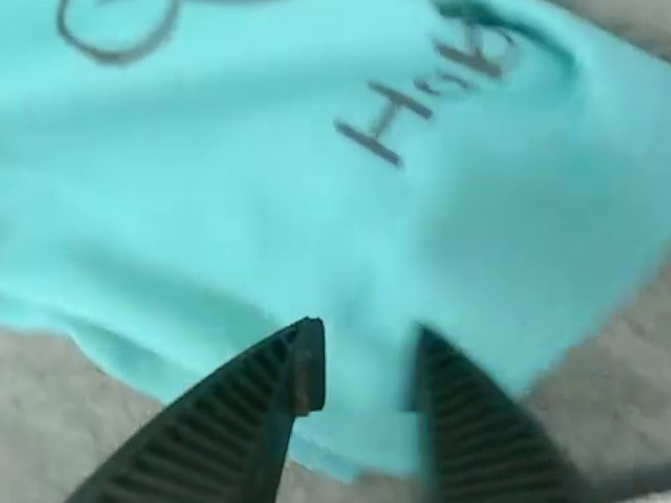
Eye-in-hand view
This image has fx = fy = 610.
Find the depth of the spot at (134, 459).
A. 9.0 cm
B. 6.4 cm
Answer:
A.
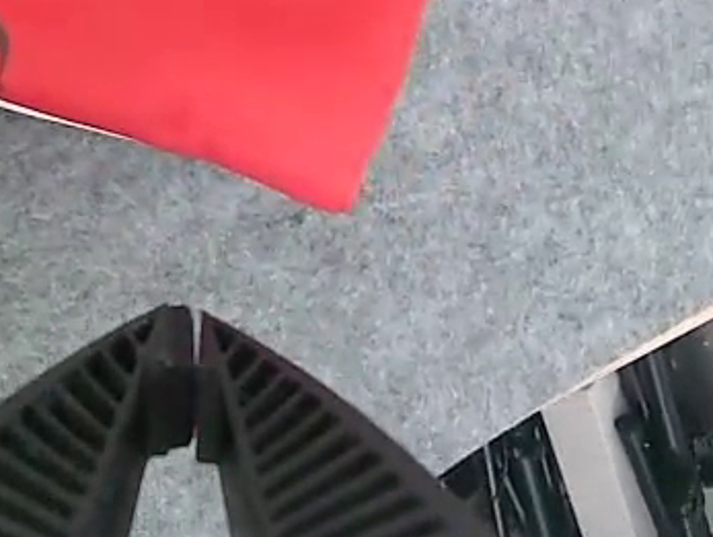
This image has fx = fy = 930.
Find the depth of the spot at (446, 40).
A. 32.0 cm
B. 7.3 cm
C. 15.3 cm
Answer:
A.
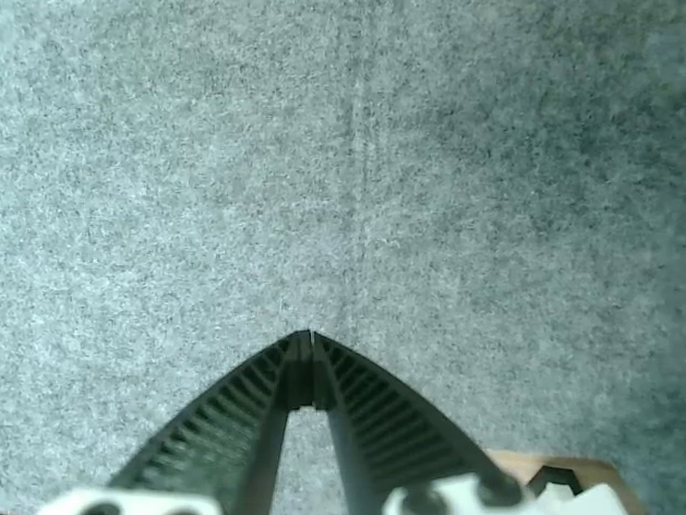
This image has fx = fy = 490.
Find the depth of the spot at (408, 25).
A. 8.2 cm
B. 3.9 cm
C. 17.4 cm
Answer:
C.
